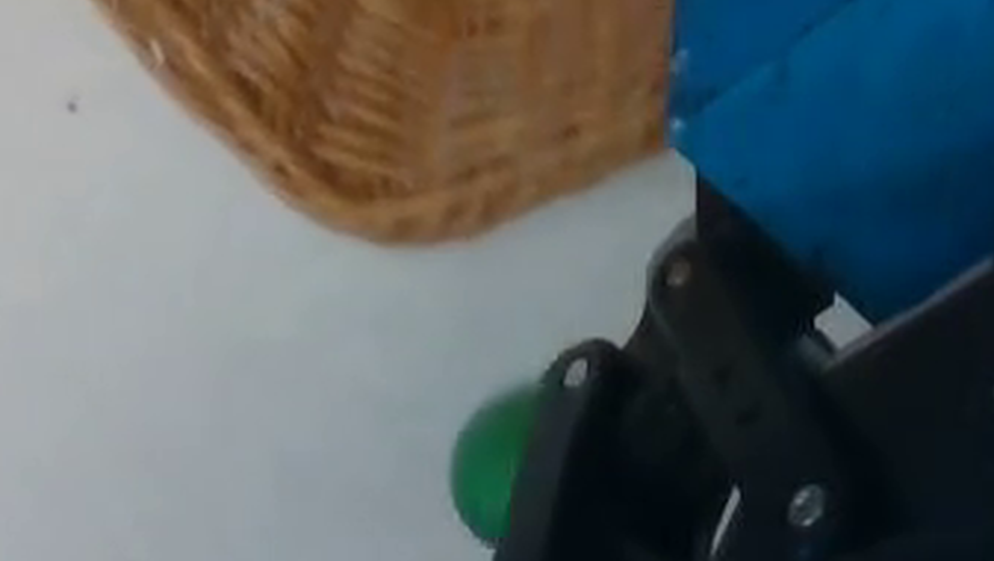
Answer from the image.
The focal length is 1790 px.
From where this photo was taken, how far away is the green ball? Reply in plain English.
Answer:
The green ball appears at a camera distance of 47.8 centimeters.
